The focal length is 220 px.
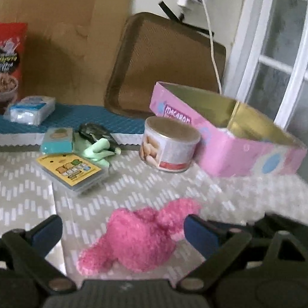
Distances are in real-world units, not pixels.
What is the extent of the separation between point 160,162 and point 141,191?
64 mm

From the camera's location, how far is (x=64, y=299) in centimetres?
4.7

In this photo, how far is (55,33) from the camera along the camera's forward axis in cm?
42.6

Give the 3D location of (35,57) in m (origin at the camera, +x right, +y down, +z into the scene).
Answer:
(-0.269, -0.234, 0.433)

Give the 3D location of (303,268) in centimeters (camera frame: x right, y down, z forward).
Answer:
(5.5, 3.9, 5.9)

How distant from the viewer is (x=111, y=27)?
482 millimetres

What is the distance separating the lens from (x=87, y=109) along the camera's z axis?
48.7cm

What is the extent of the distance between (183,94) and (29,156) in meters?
0.441

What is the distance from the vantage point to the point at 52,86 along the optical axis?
19.31 inches

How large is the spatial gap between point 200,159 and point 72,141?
206 millimetres

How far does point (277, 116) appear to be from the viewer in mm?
589

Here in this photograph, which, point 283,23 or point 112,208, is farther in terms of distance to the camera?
point 283,23

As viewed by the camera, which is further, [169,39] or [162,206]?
[169,39]

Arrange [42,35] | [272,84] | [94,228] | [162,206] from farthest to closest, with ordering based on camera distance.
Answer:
[272,84]
[42,35]
[162,206]
[94,228]

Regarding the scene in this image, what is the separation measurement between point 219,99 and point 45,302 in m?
0.672

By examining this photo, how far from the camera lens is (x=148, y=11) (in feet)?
1.664

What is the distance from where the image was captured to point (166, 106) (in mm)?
480

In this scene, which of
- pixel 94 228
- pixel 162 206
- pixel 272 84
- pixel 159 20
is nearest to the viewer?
pixel 94 228

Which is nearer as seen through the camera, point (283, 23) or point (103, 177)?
point (103, 177)

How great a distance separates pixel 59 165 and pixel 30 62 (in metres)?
0.346

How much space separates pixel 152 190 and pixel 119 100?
0.369m

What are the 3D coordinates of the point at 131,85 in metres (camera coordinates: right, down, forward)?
(-0.057, -0.185, 0.578)

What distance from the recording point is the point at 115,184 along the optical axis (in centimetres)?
26.6
